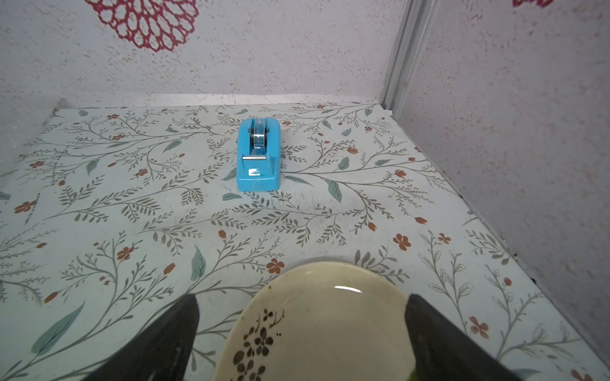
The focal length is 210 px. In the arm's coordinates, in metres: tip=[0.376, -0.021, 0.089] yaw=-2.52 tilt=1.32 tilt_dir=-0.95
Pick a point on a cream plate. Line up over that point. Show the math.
Cream plate: at (329, 329)
Where the gripper would land: (302, 357)
Offset right in the image ≈ 0.021 m
Offset up in the image ≈ 0.017 m
Image right, in the arm's axes = (cos(yaw), sin(yaw)) = (cos(-2.52), sin(-2.52)) = (-0.813, -0.582)
Image up, in the arm's axes = (-sin(yaw), cos(yaw)) = (0.582, -0.813)
Move = offset right × image right + offset up × image up = 0.021 × (-0.813, -0.582) + 0.017 × (0.582, -0.813) = (-0.007, -0.026) m
New position = tip + move = (0.376, -0.021) + (-0.007, -0.026) = (0.369, -0.047) m
Length of the move = √((-0.007)² + (-0.026)²) = 0.027 m
Lined up to begin with (within 0.02 m)? 0.027 ≥ 0.02, so no
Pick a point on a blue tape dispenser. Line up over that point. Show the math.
Blue tape dispenser: at (259, 158)
Where the gripper would land: (302, 357)
Offset right in the image ≈ -0.050 m
Offset up in the image ≈ 0.159 m
Image right, in the arm's axes = (cos(yaw), sin(yaw)) = (cos(-2.52), sin(-2.52)) = (-0.813, -0.582)
Image up, in the arm's axes = (-sin(yaw), cos(yaw)) = (0.582, -0.813)
Move = offset right × image right + offset up × image up = -0.050 × (-0.813, -0.582) + 0.159 × (0.582, -0.813) = (0.133, -0.100) m
New position = tip + move = (0.376, -0.021) + (0.133, -0.100) = (0.509, -0.121) m
Length of the move = √(0.133² + (-0.100)²) = 0.166 m
Lined up to begin with (within 0.02 m)? 0.166 ≥ 0.02, so no
